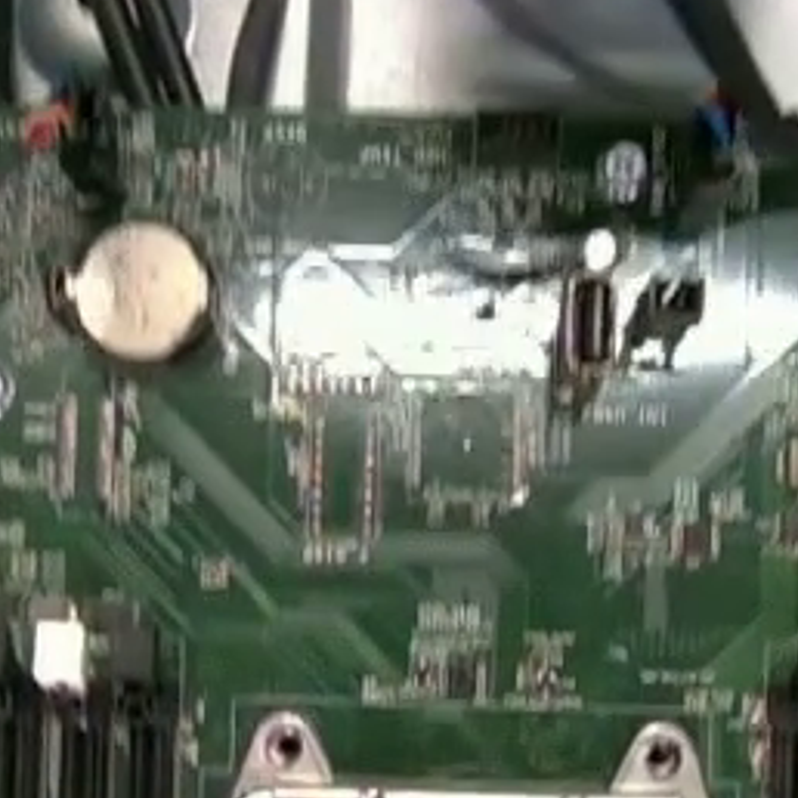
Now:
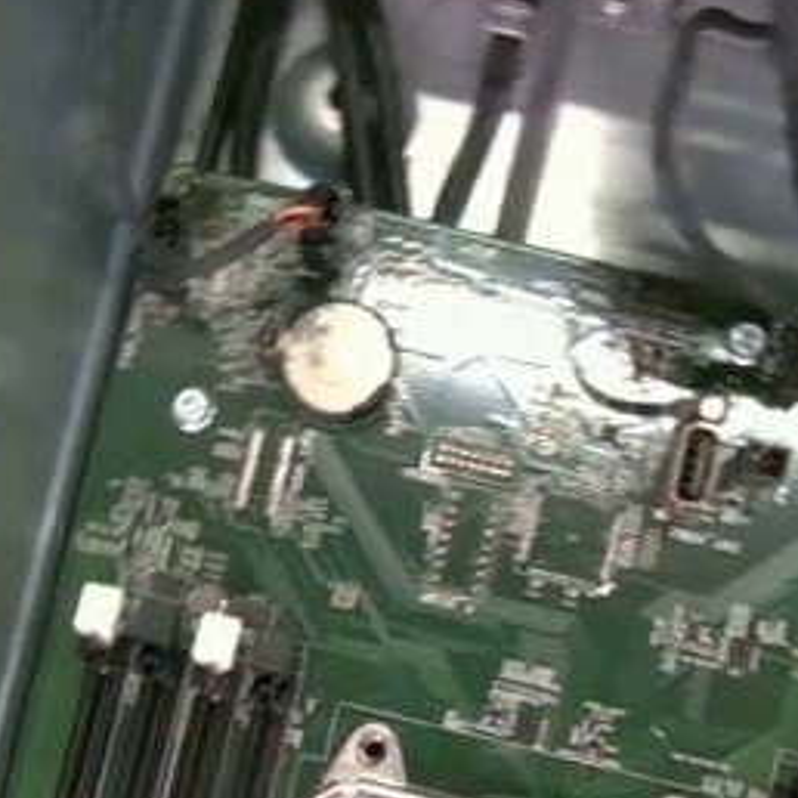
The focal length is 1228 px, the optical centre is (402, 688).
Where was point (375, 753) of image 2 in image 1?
[289, 749]
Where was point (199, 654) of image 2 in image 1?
[42, 675]
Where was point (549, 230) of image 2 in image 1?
[369, 92]
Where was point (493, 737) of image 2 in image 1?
[424, 701]
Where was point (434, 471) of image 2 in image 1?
[289, 401]
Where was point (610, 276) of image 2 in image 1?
[448, 127]
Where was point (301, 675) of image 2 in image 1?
[182, 677]
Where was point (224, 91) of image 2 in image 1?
out of view
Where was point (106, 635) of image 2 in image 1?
out of view
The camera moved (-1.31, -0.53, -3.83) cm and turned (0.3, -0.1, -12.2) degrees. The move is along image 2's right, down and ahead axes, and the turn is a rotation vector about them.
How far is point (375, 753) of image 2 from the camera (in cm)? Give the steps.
Match in image 1: (289, 749)
Lens distortion: small
Without the rotation = (289, 749) rotated by (-0.3, 0.1, 12.2) degrees = (280, 730)
Disparity in x = 280 - 375 = -95 px
Pixels from centre = 280 - 402 = -122 px
Depth = (focal length × move right - pixels from centre × move ahead) / disparity = (1228 × (-1.31) - (-122) × (-3.83)) / (-95) = (-1608.68 - 467.26) / (-95) = -2075.94 / (-95) = 21.9 cm
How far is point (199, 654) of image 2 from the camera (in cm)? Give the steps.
Match in image 1: (42, 675)
Lens distortion: small
Without the rotation = (42, 675) rotated by (-0.3, 0.1, 12.2) degrees = (55, 606)
Disparity in x = 55 - 199 = -144 px
Pixels from centre = 55 - 402 = -347 px
Depth = (focal length × move right - pixels from centre × move ahead) / disparity = (1228 × (-1.31) - (-347) × (-3.83)) / (-144) = (-1608.68 - 1329.01) / (-144) = -2937.69 / (-144) = 20.4 cm
